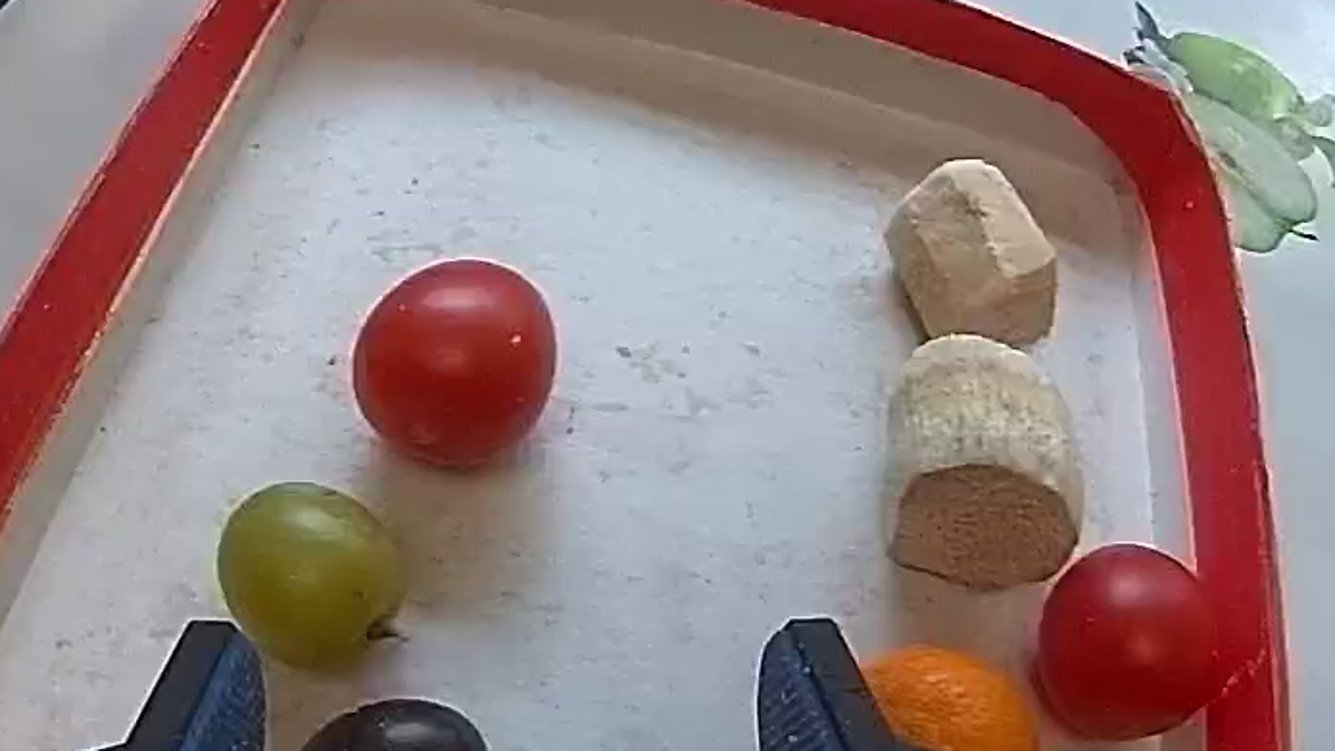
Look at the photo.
If you kept only the pixel columns with index above width / 2, would the part of the red-rimmed tray at pixel (1220, 314) still be visible? Yes.
To move the red tomato at pixel (456, 358) away from the middle of the image, do I slide it left or right? Left.
To drag a selection box from the center of the red tomato at pixel (456, 358) to the center of the green grape-like fruit at pixel (306, 546) in top-origin pixel coordinates, would the y displacement be positive or negative? Positive.
If this picture were rotated 90 degrees clockwise, which of the green grape-like fruit at pixel (306, 546) or the red tomato at pixel (456, 358) would be further left? The green grape-like fruit.
